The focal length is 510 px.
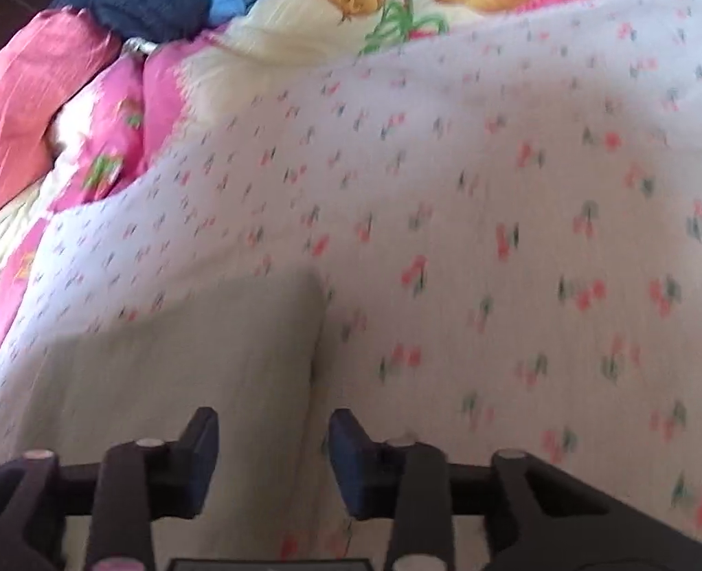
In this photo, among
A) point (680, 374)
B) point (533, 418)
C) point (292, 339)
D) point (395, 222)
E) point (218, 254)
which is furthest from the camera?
point (218, 254)

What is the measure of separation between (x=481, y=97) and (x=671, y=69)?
0.115 metres

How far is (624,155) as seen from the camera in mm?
189

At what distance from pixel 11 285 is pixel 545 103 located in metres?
0.540

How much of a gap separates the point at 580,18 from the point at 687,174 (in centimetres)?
18.2

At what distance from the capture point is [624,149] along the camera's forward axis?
0.630 ft

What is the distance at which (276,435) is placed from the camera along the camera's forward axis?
0.185 meters

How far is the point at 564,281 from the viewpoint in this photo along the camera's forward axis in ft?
0.597

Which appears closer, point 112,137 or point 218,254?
point 218,254

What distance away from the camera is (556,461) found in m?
0.150

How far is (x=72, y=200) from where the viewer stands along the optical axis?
536mm

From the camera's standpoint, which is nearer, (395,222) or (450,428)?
(450,428)

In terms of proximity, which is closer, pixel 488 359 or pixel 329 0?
pixel 488 359

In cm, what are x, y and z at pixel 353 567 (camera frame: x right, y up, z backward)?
(0.1, -3.3, -5.4)

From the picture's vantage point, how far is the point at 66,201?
53.9 centimetres

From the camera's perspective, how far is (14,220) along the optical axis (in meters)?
0.602

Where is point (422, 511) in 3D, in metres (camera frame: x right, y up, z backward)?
(0.012, -0.034, -0.073)

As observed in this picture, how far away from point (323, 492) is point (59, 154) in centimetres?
77.3

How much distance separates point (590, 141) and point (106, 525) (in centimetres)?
22.2

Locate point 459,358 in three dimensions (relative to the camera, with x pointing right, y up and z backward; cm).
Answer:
(4.2, -2.7, -19.2)

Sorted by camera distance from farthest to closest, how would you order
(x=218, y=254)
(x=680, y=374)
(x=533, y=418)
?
(x=218, y=254)
(x=533, y=418)
(x=680, y=374)

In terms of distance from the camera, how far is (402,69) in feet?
1.108

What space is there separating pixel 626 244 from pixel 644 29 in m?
0.178
